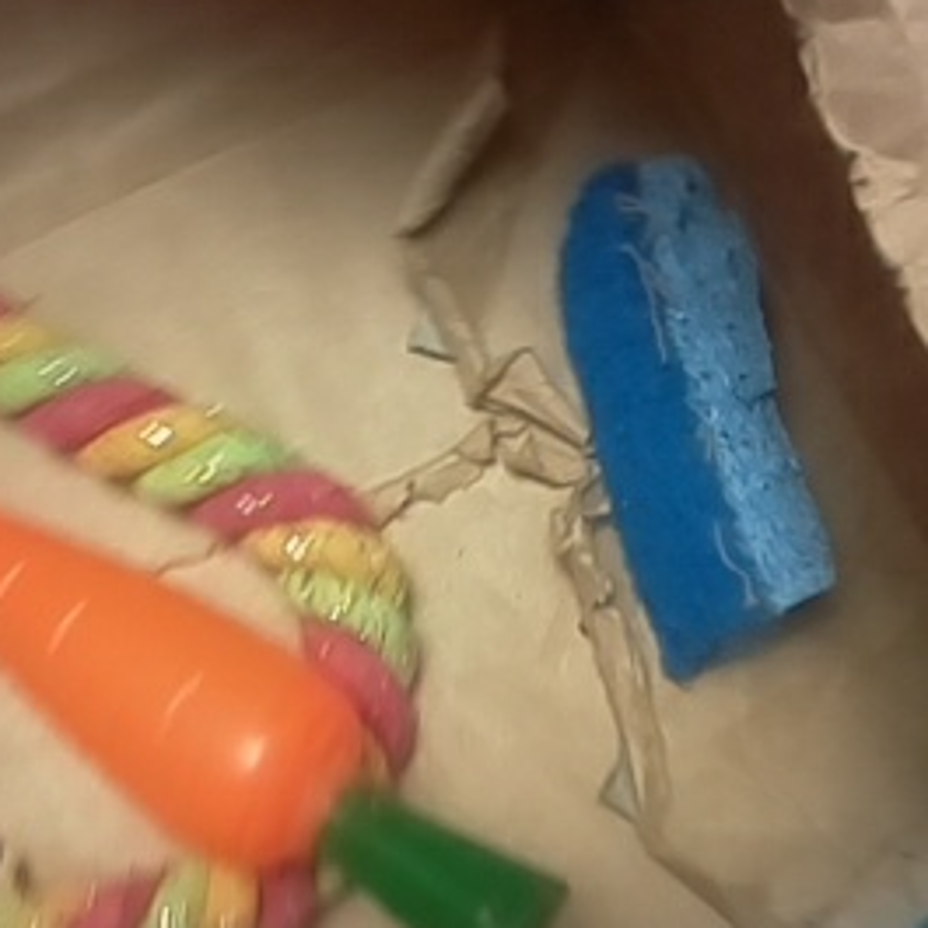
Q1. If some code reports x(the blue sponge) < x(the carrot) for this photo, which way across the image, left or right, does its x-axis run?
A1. Left

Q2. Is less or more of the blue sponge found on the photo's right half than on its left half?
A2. More

